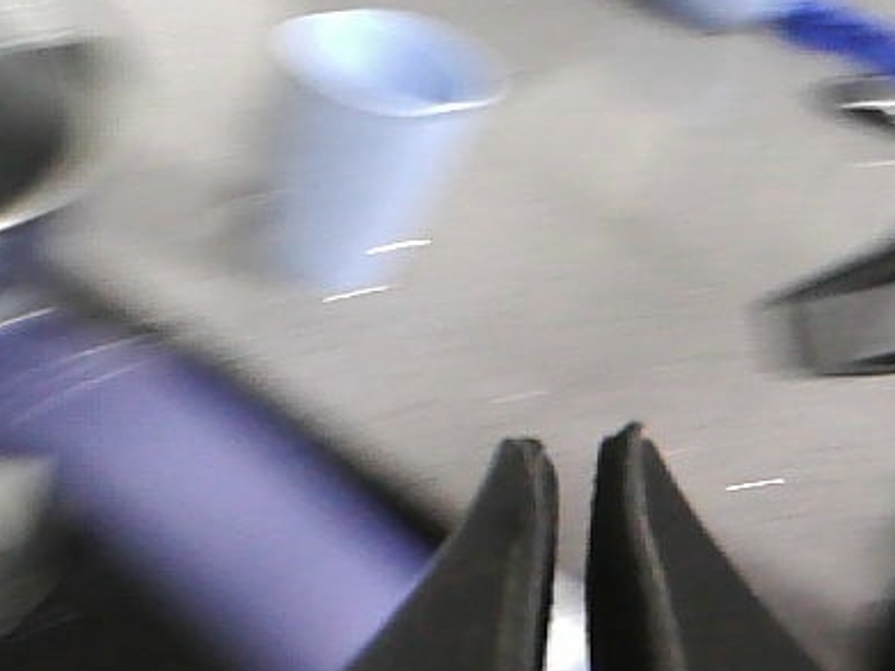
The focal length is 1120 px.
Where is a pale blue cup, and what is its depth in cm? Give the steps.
Position in the image: (362, 133)
Opposite edges: (367, 286), (392, 10)
Apparent span = sqrt((392 - 367)^2 + (286 - 10)^2) = 277 px
Actual span ≈ 12.6 cm
Depth = focal length * actual span / apparent span = 1120 * 12.6 / 277 = 50.9 cm
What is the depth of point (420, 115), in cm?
45.8
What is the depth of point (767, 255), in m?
0.70
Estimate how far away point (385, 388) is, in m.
0.47
